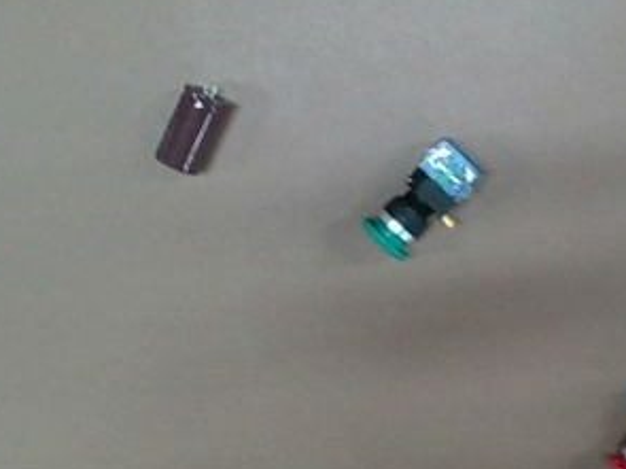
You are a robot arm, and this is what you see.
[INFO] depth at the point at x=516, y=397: 0.549 m
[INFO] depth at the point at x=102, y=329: 0.582 m
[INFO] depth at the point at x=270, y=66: 0.532 m
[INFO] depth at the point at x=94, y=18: 0.543 m
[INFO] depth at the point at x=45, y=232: 0.575 m
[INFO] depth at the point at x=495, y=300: 0.539 m
